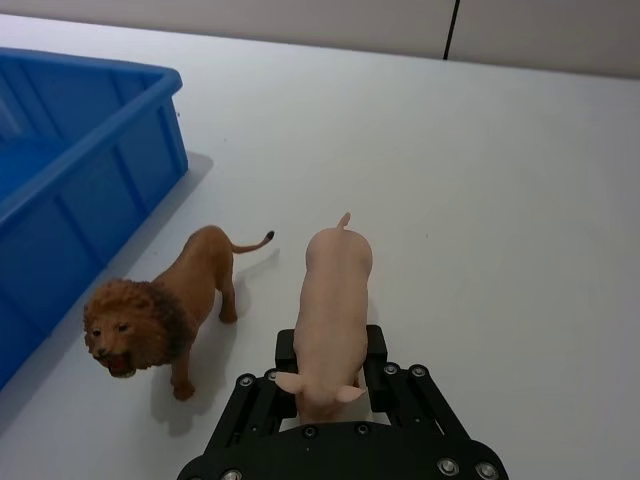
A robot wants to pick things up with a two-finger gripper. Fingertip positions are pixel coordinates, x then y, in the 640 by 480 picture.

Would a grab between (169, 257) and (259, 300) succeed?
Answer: Yes

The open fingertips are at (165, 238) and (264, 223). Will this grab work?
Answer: No

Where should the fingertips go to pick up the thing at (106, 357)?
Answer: [[134, 275], [240, 316]]

